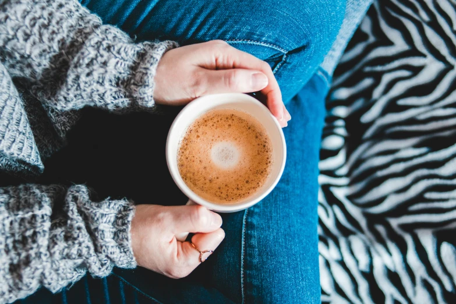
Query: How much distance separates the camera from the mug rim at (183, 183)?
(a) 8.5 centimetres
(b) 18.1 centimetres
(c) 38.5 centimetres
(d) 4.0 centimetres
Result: (c)
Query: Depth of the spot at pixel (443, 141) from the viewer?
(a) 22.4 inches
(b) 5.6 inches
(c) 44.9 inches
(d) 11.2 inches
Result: (a)
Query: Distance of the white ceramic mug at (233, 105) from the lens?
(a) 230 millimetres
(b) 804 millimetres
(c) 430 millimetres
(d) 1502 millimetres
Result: (c)
